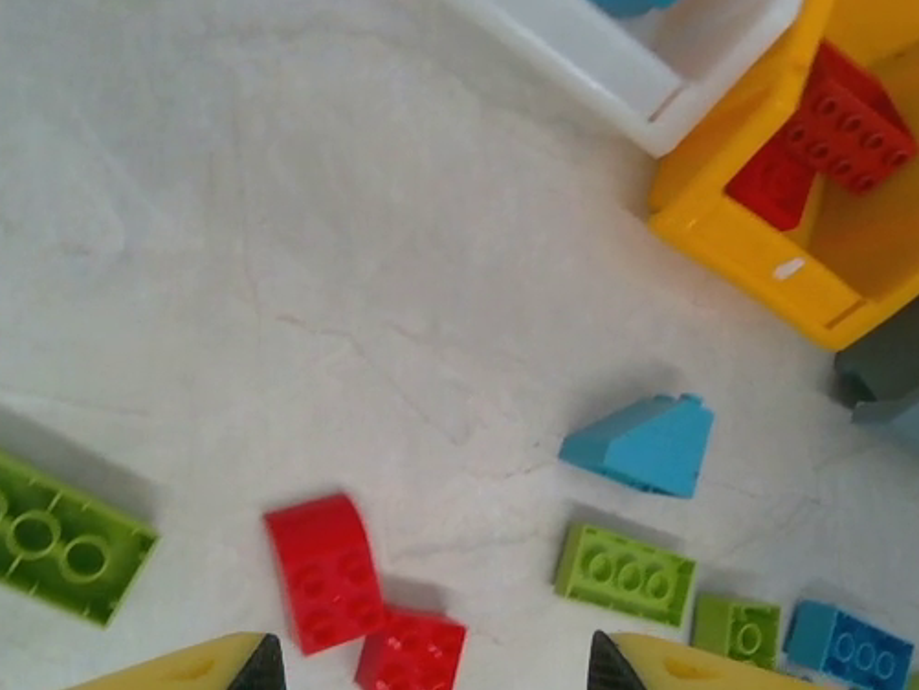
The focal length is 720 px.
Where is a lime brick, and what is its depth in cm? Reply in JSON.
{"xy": [615, 571], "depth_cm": 30.3}
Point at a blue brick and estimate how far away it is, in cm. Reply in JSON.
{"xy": [831, 643], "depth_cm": 34.3}
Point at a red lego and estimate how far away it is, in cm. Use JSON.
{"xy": [321, 542], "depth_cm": 24.6}
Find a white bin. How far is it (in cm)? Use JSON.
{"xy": [652, 74], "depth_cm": 27.6}
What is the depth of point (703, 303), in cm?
34.1
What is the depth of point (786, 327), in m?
0.363
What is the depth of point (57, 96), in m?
0.231
